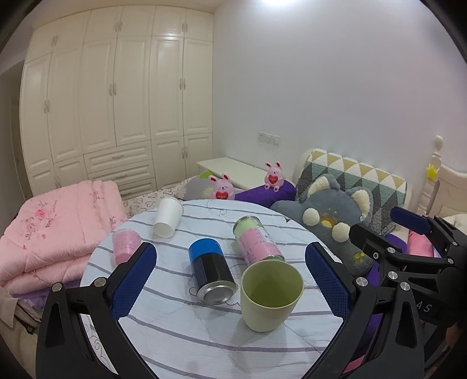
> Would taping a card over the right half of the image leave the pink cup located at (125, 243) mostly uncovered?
yes
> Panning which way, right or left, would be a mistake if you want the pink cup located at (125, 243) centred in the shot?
right
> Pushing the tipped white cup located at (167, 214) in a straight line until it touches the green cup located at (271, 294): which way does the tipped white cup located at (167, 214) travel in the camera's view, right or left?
right
